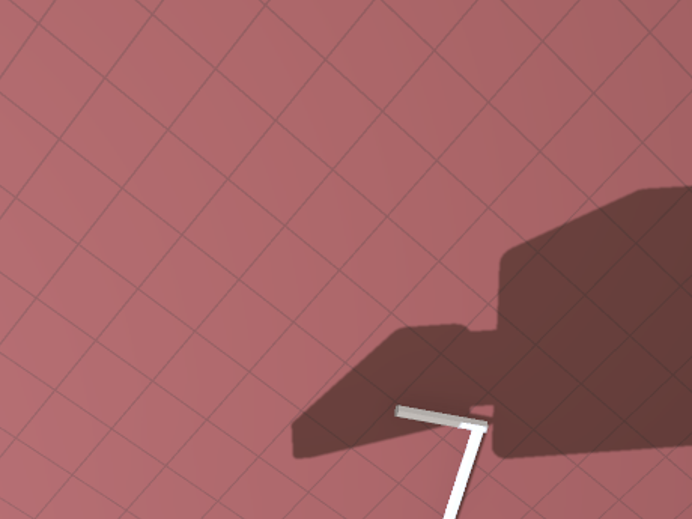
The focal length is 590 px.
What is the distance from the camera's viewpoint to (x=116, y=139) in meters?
0.131

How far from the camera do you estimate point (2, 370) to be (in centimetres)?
14.1

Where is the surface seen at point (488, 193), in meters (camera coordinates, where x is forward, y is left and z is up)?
(0.146, -0.034, 0.016)

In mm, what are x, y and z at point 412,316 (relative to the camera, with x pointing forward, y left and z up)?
(151, -17, -15)

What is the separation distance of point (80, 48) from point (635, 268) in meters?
0.144

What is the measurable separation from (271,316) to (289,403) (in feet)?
0.081

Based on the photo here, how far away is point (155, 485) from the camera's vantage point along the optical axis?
15.5cm

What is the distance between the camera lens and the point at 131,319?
142mm

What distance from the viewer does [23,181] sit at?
0.428ft

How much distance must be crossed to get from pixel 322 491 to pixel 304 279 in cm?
6.1

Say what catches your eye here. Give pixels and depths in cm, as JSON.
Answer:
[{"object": "hex key", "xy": [456, 492], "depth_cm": 16.3}]

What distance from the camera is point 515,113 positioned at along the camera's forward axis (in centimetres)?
14.1

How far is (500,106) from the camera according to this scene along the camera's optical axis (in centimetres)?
14.1

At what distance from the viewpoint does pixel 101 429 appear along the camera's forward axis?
14.9 cm
